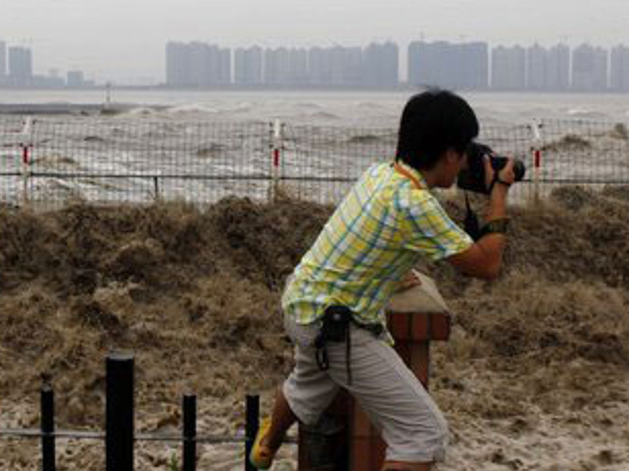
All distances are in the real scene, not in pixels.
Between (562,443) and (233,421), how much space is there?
7.37 feet

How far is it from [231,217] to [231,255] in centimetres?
55

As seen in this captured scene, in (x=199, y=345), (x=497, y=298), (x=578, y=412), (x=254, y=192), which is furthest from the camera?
(x=254, y=192)

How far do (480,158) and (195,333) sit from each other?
5.78 metres

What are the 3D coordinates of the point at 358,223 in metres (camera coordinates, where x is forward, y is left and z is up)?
(2.93, -0.14, 0.04)

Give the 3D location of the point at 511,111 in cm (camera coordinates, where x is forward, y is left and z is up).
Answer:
(7115, -1527, 977)

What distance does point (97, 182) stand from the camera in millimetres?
14103

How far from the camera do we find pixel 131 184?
14.6m

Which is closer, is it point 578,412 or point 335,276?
point 335,276

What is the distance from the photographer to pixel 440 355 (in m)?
8.17

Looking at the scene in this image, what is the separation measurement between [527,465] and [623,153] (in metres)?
13.3

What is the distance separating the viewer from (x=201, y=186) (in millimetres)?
12950

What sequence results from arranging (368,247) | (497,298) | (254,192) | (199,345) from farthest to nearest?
(254,192) → (497,298) → (199,345) → (368,247)

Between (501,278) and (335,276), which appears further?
(501,278)

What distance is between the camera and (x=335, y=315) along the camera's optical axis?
9.58ft

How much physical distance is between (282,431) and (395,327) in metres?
0.61

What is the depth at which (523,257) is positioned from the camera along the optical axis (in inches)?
425

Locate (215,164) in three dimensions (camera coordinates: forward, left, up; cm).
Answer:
(1661, 186, 134)

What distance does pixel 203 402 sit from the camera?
6.94 metres

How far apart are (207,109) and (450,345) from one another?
211ft

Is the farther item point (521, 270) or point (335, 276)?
point (521, 270)

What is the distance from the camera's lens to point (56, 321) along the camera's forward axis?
8510mm

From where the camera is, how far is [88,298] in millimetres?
8906
